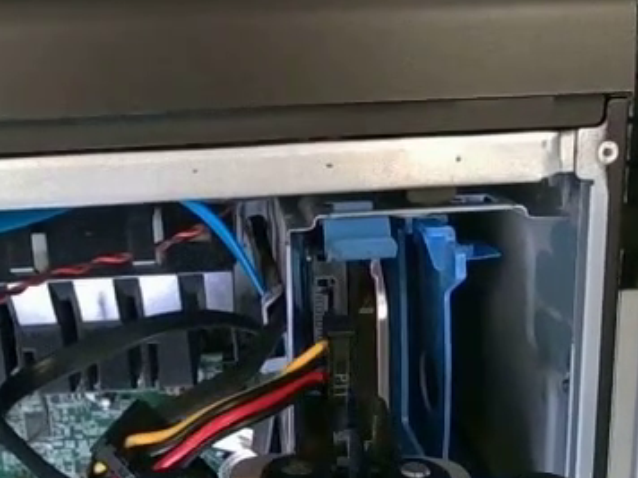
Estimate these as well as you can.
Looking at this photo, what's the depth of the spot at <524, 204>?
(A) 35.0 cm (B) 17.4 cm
B
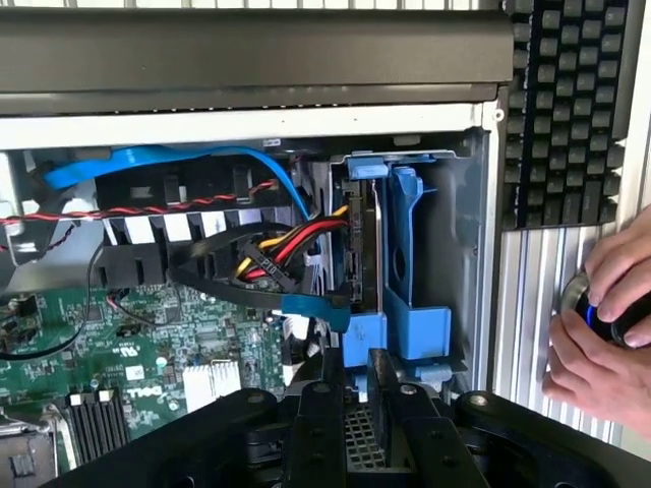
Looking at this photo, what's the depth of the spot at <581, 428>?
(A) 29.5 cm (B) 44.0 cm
B
